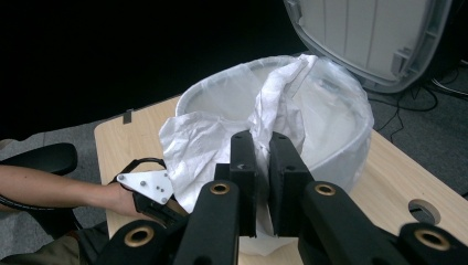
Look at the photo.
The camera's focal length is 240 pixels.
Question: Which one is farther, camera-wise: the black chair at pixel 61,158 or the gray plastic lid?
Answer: black chair

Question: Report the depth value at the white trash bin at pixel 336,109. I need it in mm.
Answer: 305

